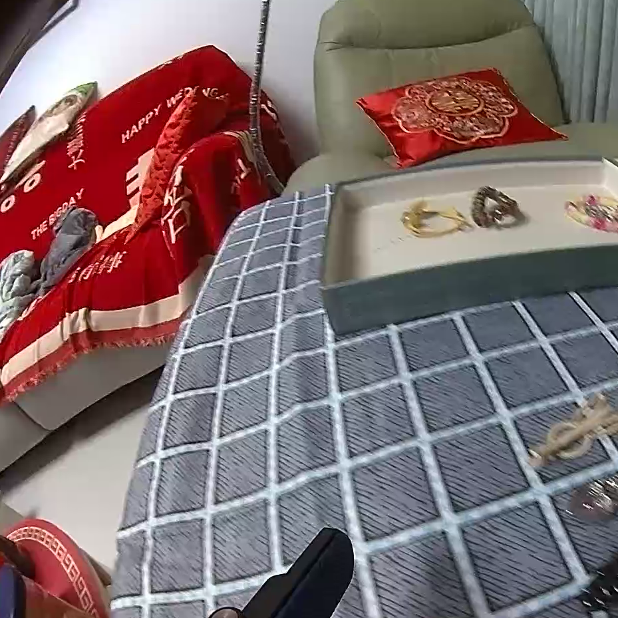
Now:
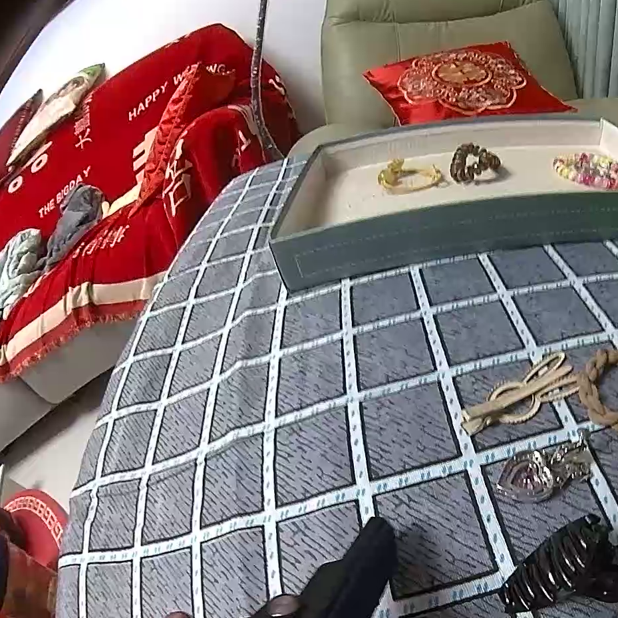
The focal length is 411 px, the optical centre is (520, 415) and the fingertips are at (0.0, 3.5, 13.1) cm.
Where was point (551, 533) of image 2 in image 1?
[613, 547]
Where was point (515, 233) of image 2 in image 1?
[544, 282]
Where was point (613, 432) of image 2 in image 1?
out of view
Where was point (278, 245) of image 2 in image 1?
[326, 292]
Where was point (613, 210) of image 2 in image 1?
out of view
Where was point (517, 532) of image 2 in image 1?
[585, 548]
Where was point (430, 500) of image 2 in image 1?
[510, 527]
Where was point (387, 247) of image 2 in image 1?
[429, 296]
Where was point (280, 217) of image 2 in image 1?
[316, 260]
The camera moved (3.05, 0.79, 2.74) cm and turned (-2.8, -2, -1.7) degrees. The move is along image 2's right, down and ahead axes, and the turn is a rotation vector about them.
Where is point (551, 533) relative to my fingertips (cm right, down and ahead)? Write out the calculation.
Match in image 1: (613, 547)
Lens distortion: small
Without the rotation = (613, 547) rotated by (2.8, 2, 1.7) degrees = (623, 529)
Parallax in x = 623 - 551 = 72 px
Pixels from centre = 623 - 520 = 103 px
Depth = (focal length · move right - pixels from centre · move ahead) / parallax = (411 · 3.05 - 103 · 2.74) / 72 = (1253.55 - 282.22) / 72 = 971.33 / 72 = 13.5 cm
Right of the camera ≈ 1.0 cm
Down from the camera ≈ 4.0 cm
From the fingertips = (right, down, depth) - fingertips = (1.0, 4.0, 13.5) - (0.0, 3.5, 13.1) = (1.0, 0.5, 0.4) cm
Between the fingers? yes
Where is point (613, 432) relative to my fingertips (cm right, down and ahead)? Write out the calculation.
Match in image 1: out of view, so can't triangulate
Depth by eye ≈ 15.1 cm
Right of the camera = (x - centre x) · depth / focal length = (613 - 520) · 15.1 / 411 = 3.4 cm
Down from the camera = (y - centre y) · depth / focal length = (432 - 415) · 15.1 / 411 = 0.6 cm
From the fingertips = (right, down, depth) - fingertips = (3.4, 0.6, 15.1) - (0.0, 3.5, 13.1) = (3.4, -2.9, 2.0) cm
Between the fingers? no
